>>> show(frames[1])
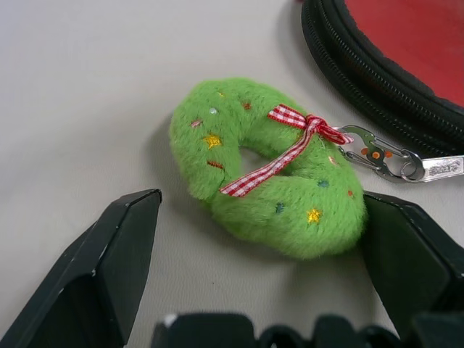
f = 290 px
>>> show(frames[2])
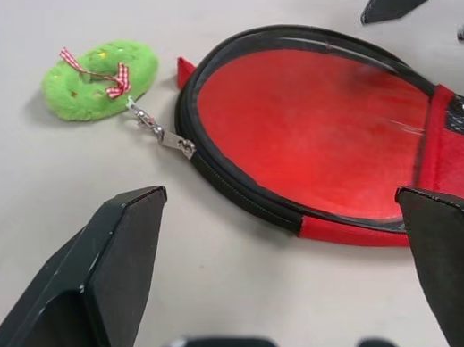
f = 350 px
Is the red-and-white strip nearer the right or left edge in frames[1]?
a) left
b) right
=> b
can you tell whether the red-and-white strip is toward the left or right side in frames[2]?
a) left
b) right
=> a
